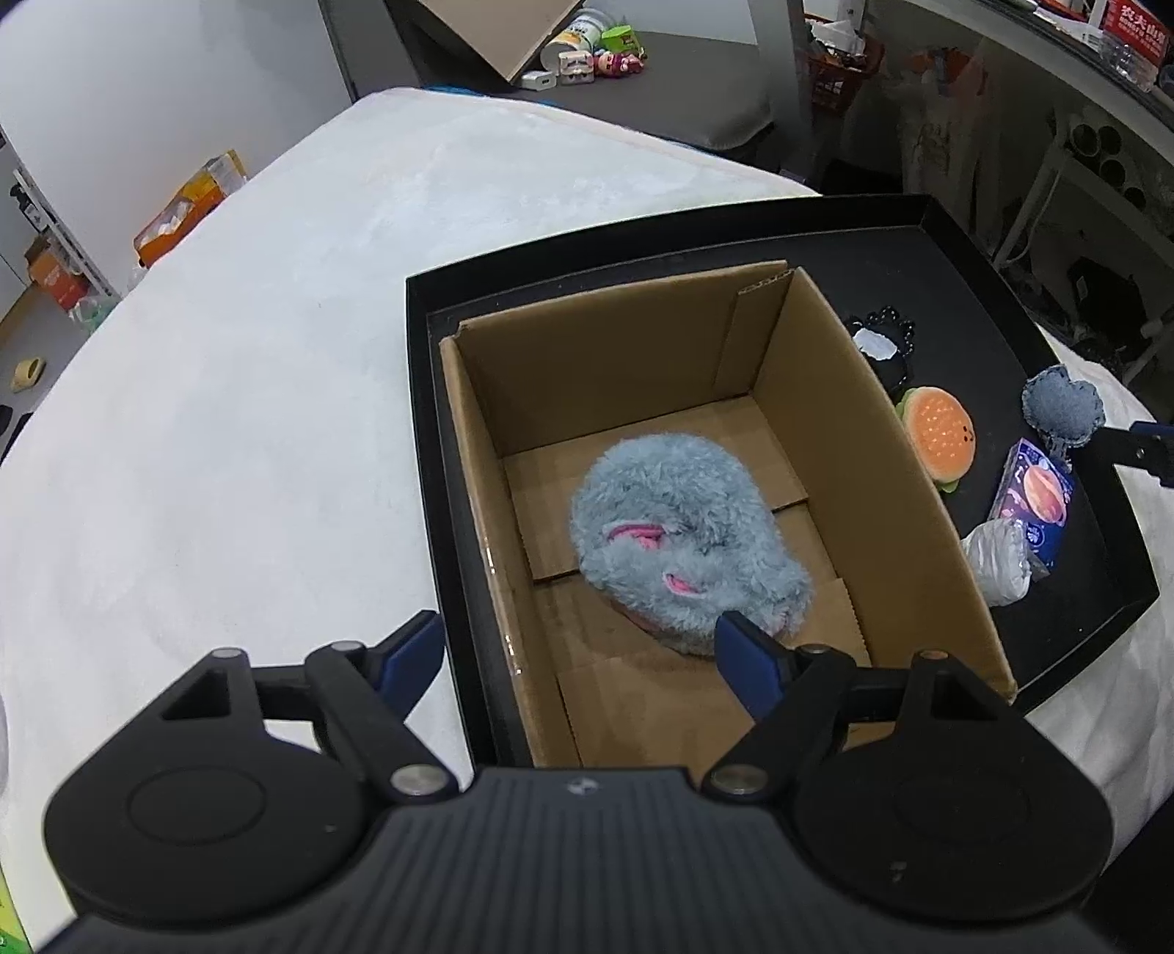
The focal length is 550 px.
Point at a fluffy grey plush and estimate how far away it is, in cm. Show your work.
Position in the image: (687, 540)
Opposite edges: (604, 595), (765, 502)
Size in the image = sqrt((765 - 604)^2 + (595 - 502)^2) = 186 px
True size: about 6.8 cm
Distance from the camera = focal length * true size / size in the image = 550 * 6.8 / 186 = 20.1 cm
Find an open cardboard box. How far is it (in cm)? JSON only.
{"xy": [903, 470], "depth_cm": 17.8}
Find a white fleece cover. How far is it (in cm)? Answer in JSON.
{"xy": [257, 412], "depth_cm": 33.2}
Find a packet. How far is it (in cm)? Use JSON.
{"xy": [1035, 507], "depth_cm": 23.1}
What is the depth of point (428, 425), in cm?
29.3
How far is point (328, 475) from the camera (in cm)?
30.2
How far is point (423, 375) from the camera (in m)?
0.310
